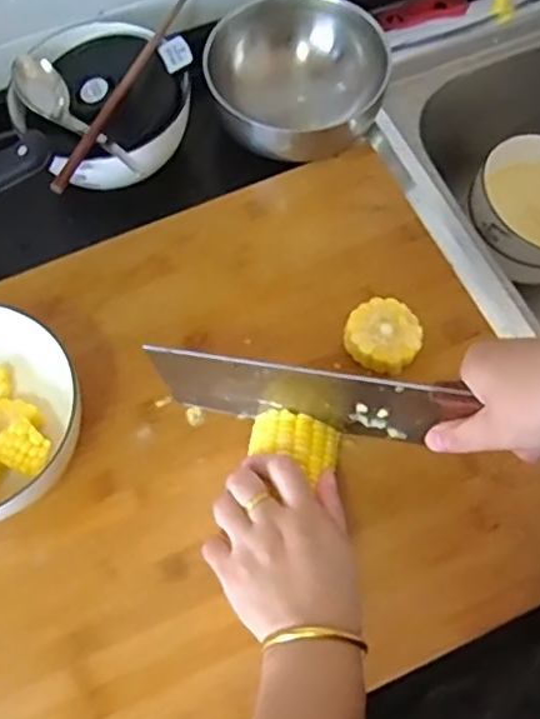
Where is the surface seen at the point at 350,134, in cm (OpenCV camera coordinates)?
(6.7, -18.7, 59.4)

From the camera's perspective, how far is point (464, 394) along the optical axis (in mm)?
379

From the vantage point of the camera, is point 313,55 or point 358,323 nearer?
point 358,323

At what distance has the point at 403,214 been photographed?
583 millimetres

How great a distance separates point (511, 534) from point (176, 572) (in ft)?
0.747

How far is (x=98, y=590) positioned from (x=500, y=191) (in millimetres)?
577

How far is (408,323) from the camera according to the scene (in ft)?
1.714

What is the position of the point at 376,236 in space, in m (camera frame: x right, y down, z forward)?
(0.087, -0.099, 0.578)

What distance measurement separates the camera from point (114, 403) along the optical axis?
20.31 inches

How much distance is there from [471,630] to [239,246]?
1.089 feet

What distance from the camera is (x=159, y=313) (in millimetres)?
542

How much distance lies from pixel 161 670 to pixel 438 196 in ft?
1.423

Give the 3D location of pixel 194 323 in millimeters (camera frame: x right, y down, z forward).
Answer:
(-58, -28, 538)

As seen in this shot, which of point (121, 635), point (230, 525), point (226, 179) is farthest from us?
point (226, 179)

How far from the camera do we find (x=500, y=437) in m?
0.364

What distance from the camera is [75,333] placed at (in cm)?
53.7

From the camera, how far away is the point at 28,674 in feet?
1.439

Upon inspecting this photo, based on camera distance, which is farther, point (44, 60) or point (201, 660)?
point (44, 60)

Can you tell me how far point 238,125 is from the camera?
576 mm

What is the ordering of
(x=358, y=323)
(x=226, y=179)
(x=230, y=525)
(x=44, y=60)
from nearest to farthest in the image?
(x=230, y=525), (x=358, y=323), (x=44, y=60), (x=226, y=179)

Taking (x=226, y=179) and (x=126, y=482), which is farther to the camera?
(x=226, y=179)

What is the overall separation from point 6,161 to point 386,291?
299mm

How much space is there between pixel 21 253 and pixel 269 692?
41.6 cm
